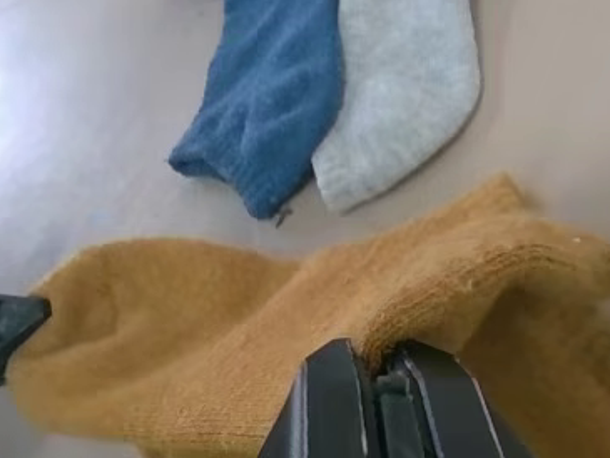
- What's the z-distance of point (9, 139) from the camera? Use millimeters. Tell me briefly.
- Approximately 459 millimeters.
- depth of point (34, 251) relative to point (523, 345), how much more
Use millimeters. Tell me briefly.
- 235 millimeters more distance.
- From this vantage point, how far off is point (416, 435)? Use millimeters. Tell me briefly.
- Close to 67 millimeters.
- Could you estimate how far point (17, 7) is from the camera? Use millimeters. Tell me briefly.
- Its depth is about 593 millimeters.
